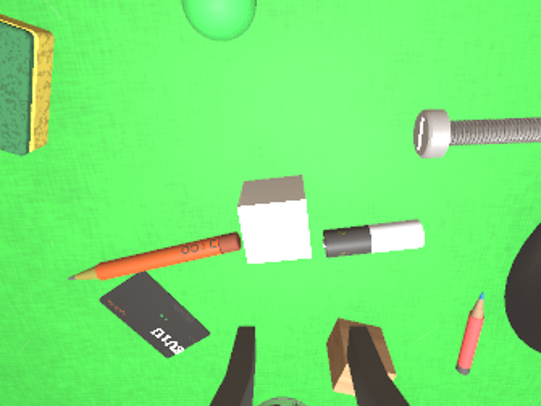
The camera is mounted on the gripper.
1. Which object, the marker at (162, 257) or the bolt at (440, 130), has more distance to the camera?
marker
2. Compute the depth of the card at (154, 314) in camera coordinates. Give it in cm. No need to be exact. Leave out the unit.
32
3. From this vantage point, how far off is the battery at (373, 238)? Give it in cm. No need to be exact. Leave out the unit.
26
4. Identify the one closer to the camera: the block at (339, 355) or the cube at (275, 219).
cube
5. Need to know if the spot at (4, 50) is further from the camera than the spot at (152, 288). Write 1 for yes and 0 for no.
0
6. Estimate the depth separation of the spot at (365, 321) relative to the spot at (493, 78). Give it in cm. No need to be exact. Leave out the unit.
9
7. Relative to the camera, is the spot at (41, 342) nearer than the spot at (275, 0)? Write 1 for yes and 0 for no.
0
